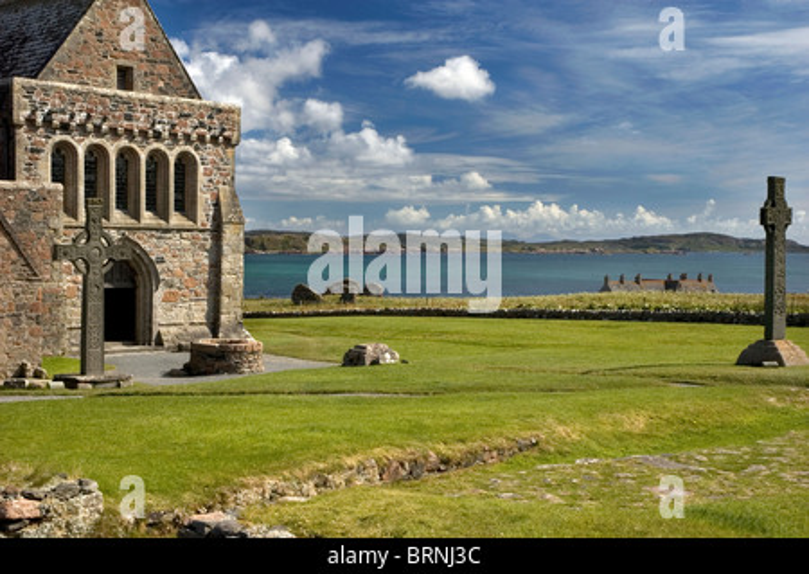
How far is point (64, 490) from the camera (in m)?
11.180
